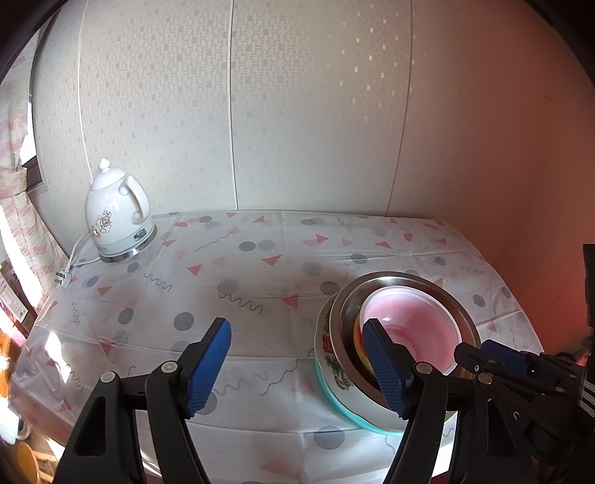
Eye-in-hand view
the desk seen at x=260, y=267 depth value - 37.1 cm.
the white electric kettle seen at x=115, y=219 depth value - 32.1 cm.
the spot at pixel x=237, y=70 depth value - 32.4 cm.
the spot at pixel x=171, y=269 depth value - 35.3 cm.
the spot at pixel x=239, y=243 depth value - 41.7 cm.
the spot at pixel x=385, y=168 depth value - 50.3 cm.
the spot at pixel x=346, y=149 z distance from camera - 46.5 cm.
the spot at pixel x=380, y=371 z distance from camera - 8.7 cm.
